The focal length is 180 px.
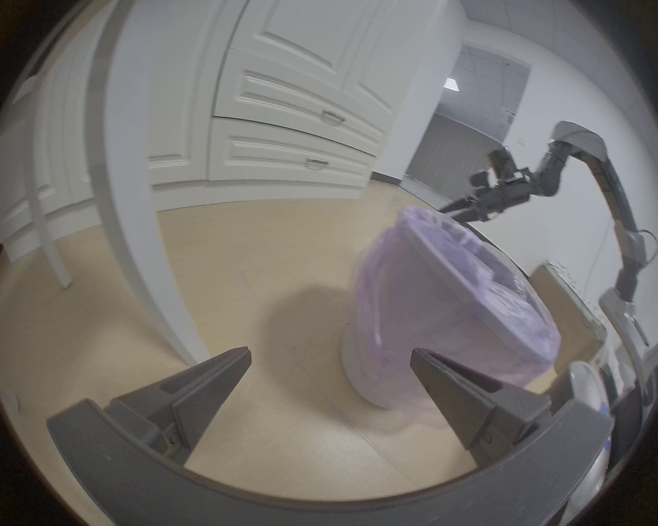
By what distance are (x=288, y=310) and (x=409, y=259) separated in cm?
24.7

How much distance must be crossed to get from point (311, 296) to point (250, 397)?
8.46 inches

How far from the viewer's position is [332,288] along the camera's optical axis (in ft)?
1.311

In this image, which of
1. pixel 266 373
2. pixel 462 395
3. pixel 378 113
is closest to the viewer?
pixel 462 395

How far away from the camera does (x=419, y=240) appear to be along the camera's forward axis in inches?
4.74

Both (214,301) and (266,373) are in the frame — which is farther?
(214,301)

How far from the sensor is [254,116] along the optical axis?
382 millimetres

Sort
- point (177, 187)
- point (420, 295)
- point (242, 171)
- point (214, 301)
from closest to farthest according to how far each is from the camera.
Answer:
1. point (420, 295)
2. point (214, 301)
3. point (177, 187)
4. point (242, 171)

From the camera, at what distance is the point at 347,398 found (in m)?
0.226

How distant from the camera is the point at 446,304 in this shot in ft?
0.346

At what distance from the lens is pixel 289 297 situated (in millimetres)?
340

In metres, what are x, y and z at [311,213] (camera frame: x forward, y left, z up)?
(0.652, 0.063, 0.188)

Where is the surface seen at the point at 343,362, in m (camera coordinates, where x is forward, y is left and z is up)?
(0.269, -0.025, -0.162)

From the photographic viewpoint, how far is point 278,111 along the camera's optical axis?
410 millimetres

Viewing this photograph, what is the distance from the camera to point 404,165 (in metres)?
2.079

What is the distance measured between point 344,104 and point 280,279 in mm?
652

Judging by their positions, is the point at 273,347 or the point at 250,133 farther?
the point at 250,133

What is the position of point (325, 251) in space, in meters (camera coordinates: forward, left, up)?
(0.495, 0.009, 0.033)

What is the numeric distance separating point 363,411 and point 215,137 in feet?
2.220

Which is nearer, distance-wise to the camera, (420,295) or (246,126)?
(420,295)

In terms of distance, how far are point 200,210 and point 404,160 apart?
2.390 metres

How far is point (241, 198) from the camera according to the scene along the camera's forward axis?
555 mm

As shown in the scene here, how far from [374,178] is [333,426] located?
2.110 metres
